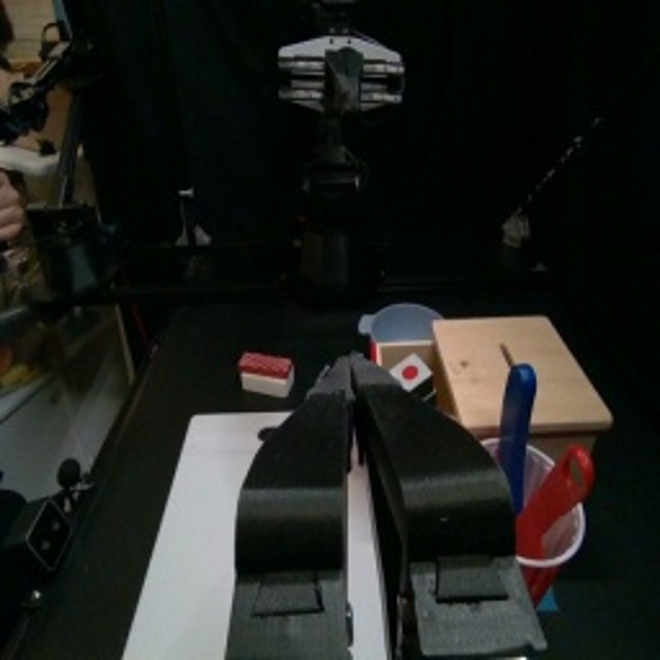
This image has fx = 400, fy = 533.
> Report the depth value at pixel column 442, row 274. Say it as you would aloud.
eighty-three centimetres
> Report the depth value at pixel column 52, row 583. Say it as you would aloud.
thirty-nine centimetres
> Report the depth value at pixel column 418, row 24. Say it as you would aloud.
eighty-one centimetres
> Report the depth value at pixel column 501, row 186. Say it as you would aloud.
ninety-four centimetres
